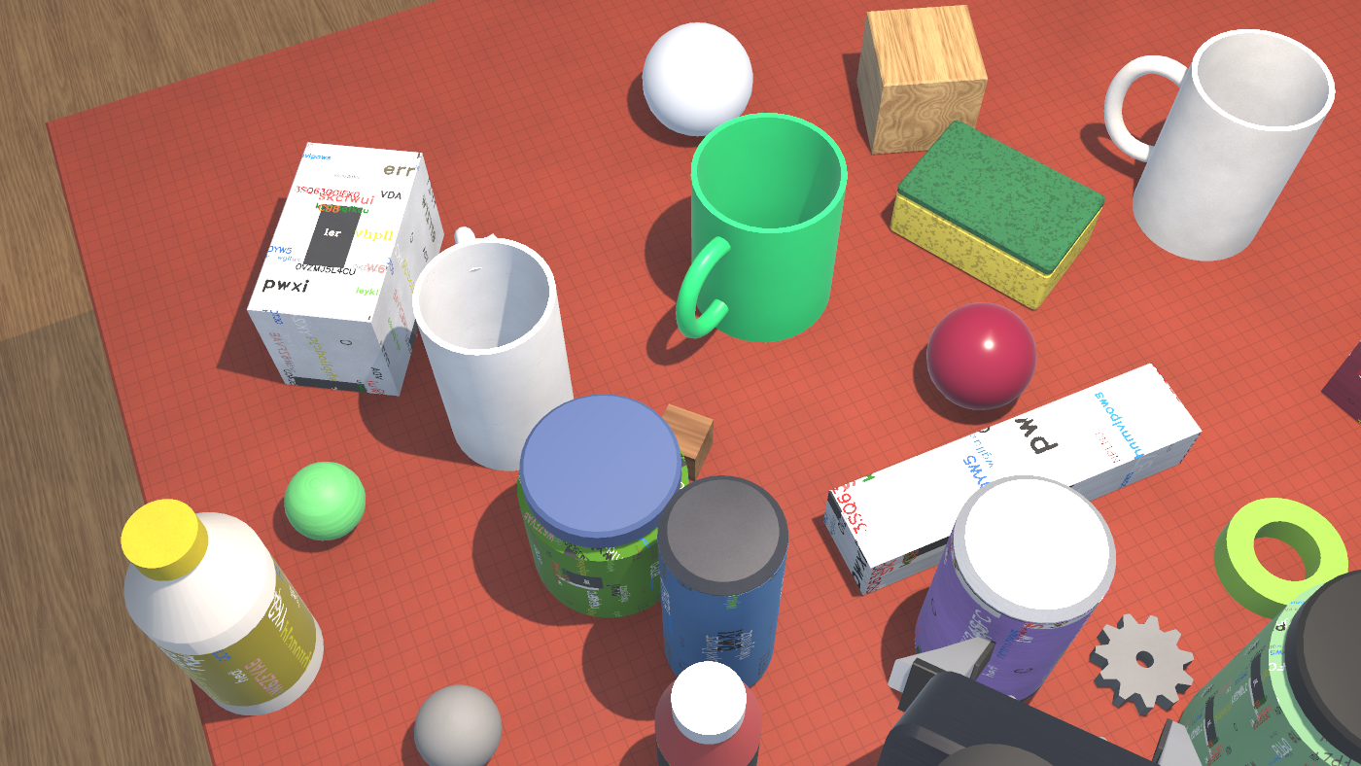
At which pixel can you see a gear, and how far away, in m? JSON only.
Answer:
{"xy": [1137, 678], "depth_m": 0.618}

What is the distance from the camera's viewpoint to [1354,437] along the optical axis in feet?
2.283

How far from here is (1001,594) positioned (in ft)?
1.716

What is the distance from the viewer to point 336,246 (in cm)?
67.8

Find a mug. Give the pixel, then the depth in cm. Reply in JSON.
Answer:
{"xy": [758, 262], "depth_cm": 66.9}

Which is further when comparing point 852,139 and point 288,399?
point 852,139

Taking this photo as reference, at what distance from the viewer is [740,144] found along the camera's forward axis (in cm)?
70.1

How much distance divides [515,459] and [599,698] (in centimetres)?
13.2

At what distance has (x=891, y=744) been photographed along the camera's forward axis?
1.462ft

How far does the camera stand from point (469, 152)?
80.6 cm

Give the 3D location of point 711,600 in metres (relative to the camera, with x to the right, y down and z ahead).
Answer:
(0.012, 0.086, 0.521)

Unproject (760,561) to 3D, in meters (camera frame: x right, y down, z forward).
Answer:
(0.032, 0.071, 0.519)

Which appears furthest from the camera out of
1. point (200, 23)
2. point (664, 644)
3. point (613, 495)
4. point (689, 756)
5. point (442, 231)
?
point (200, 23)

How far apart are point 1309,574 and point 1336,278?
0.641ft

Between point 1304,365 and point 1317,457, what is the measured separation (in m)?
0.057

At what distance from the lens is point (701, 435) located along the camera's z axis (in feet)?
2.207

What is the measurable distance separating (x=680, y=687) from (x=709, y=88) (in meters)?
0.375

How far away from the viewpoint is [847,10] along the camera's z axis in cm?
86.6

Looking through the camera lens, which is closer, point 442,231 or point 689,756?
point 689,756
